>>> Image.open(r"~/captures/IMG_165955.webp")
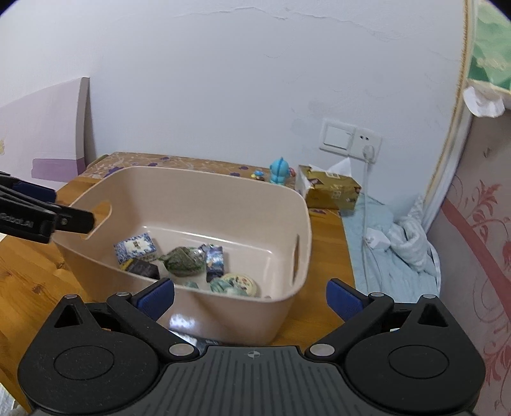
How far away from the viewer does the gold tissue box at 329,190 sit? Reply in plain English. Depth: 0.501 meters.
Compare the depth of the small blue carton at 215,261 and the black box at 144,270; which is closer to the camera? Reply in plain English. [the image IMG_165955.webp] The black box is the nearer one.
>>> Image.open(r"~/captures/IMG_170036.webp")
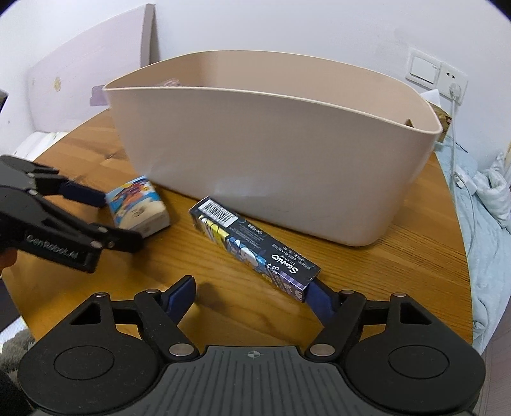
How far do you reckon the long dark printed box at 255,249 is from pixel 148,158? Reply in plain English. Straight line: 0.136 meters.
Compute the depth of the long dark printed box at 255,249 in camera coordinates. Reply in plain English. It's 0.166 meters away.
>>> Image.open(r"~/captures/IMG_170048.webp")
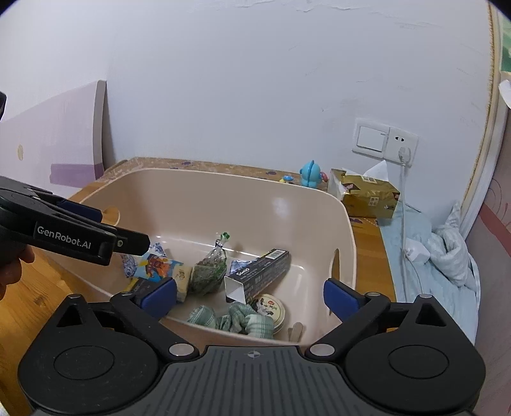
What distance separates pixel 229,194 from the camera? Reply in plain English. Roughly 0.310 meters from the viewpoint.
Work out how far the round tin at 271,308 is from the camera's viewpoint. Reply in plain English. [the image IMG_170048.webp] Somewhere near 0.250 meters.
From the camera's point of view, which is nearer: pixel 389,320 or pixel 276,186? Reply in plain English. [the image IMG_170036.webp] Pixel 389,320, it seems.
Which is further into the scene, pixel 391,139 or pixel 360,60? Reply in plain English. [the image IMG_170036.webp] Pixel 360,60, by depth.
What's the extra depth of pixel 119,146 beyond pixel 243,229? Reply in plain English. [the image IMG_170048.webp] It's 0.396 meters deeper.
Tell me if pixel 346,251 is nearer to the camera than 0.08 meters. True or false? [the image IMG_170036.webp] False
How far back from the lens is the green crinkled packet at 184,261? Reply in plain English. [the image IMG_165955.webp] Approximately 0.320 meters.
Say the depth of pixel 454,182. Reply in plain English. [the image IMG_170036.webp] About 0.356 meters.
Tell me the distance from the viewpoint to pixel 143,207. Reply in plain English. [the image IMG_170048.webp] Its depth is about 0.342 meters.
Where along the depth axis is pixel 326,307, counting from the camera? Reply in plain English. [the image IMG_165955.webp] Somewhere near 0.317 meters.
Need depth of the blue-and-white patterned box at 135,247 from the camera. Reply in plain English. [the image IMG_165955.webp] Its depth is about 0.338 meters.
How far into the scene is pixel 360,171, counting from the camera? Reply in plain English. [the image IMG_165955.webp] I'd estimate 0.642 meters.
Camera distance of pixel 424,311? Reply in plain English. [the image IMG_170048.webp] Maybe 0.074 meters.
